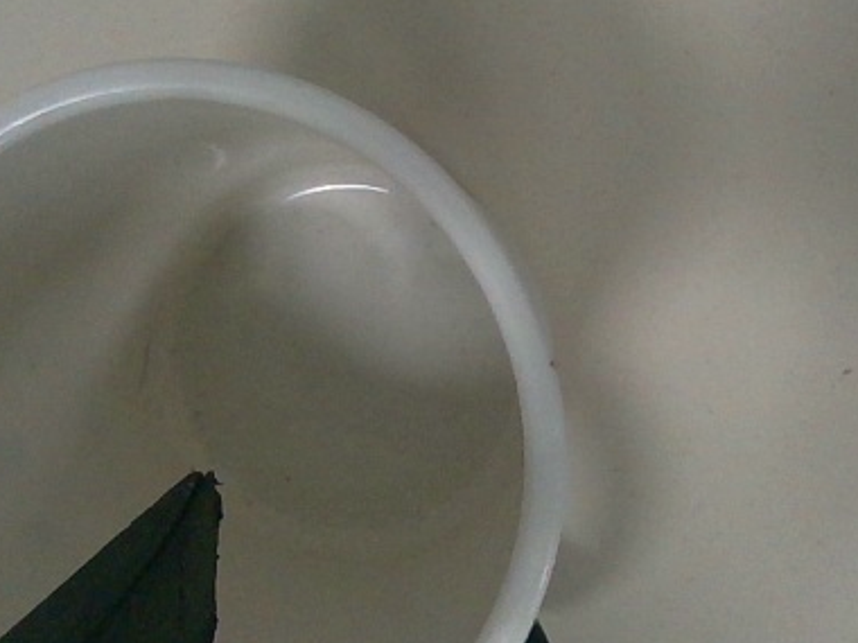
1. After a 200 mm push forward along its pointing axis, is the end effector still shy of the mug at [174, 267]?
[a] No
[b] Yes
a
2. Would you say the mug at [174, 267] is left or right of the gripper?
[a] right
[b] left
b
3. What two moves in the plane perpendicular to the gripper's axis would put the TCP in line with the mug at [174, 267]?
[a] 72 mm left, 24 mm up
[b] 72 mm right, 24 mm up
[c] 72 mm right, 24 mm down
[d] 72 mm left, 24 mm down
d
